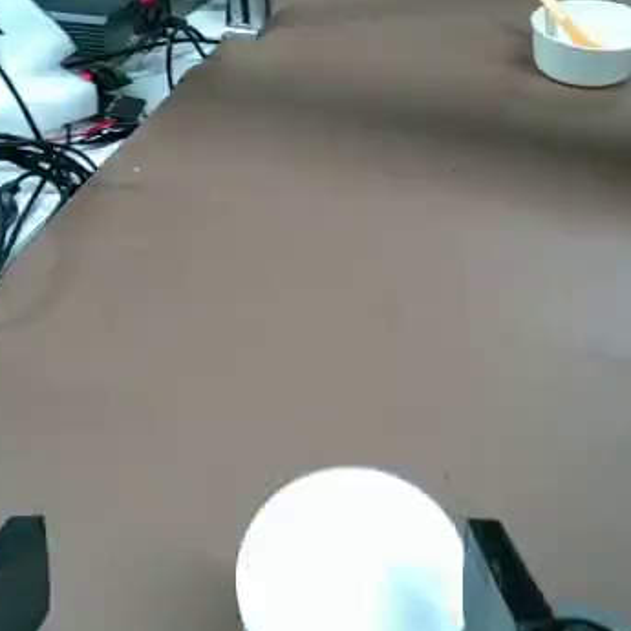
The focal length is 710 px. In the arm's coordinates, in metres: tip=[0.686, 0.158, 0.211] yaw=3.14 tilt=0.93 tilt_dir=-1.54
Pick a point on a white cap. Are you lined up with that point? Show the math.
White cap: pixel (350, 582)
Where the gripper would land if it went straight down: (271, 583)
Error right in the image ≈ 0.020 m
Error up in the image ≈ 0.000 m
Image right, in the arm's axes = (cos(yaw), sin(yaw)) = (cos(3.14), sin(3.14)) = (-1.000, 0.002)
Image up, in the arm's axes = (-sin(yaw), cos(yaw)) = (-0.002, -1.000)
Move = error right × image right + error up × image up = 0.020 × (-1.000, 0.002) + 0.000 × (-0.002, -1.000) = (-0.020, 0.000) m
Target = tip + move = (0.686, 0.158) + (-0.020, 0.000) = (0.666, 0.158) m
Distance to move = √((-0.020)² + 0.000²) = 0.02000 m
Lined up (within 0.02 m)? 0.02000 ≥ 0.02, so no
